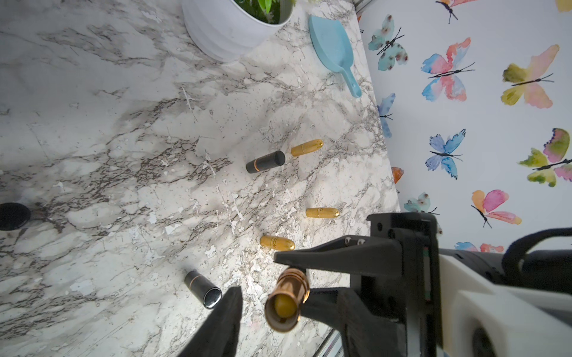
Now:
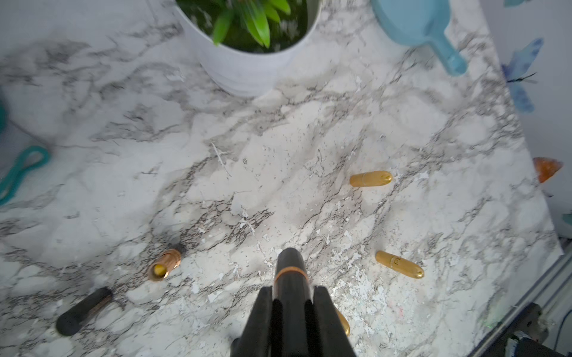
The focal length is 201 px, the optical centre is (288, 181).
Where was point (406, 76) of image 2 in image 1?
[328, 89]
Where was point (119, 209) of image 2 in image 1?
[70, 120]
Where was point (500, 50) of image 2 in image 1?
[376, 94]
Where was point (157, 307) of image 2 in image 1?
[106, 233]
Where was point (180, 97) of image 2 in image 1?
[154, 36]
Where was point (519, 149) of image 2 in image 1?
[385, 157]
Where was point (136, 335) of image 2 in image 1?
[74, 262]
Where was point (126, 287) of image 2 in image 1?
[68, 207]
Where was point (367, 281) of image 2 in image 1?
[300, 230]
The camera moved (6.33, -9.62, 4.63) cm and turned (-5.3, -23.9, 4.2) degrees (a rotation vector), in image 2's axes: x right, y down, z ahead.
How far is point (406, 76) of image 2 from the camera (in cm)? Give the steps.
Same point in image 1: (328, 89)
Lens distortion: small, but non-square pixels can throw off triangulation
Depth by eye ≈ 34.6 cm
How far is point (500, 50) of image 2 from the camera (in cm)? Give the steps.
Same point in image 1: (376, 94)
Lens distortion: small, but non-square pixels can throw off triangulation
Depth by eye ≈ 46.0 cm
